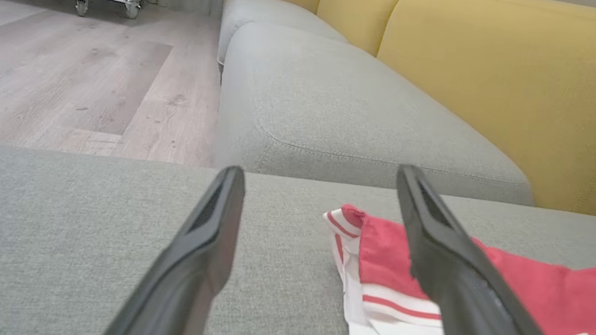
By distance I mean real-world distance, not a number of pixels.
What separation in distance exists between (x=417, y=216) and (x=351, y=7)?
6.719 ft

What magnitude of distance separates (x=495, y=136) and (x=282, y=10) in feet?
4.873

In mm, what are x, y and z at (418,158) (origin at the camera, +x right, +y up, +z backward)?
(200, 16, -638)

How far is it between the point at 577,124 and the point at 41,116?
1.321 meters

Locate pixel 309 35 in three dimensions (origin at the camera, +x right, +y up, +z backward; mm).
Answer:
(40, 478, -1385)

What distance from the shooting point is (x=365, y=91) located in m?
0.827

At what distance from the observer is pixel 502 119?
34.09 inches

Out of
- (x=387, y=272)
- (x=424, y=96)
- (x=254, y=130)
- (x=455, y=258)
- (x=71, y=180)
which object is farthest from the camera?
(x=424, y=96)

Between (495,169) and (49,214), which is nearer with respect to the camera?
(49,214)

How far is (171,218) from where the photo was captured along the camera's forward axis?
287mm

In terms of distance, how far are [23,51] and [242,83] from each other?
120.2 centimetres

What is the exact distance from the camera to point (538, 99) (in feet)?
2.550

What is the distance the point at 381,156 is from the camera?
612mm

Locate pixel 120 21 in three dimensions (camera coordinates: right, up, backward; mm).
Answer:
(-1074, 887, -2345)

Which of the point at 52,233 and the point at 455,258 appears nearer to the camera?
the point at 455,258

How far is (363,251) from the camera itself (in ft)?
0.767

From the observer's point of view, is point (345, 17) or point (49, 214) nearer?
point (49, 214)

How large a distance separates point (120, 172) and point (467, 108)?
893mm

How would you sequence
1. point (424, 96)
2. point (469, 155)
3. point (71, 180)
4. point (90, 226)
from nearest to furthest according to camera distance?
point (90, 226) → point (71, 180) → point (469, 155) → point (424, 96)

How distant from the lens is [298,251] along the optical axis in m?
0.283

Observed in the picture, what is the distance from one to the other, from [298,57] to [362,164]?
0.472 meters

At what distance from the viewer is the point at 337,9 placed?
7.060 feet

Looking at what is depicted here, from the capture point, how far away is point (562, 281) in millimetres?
275
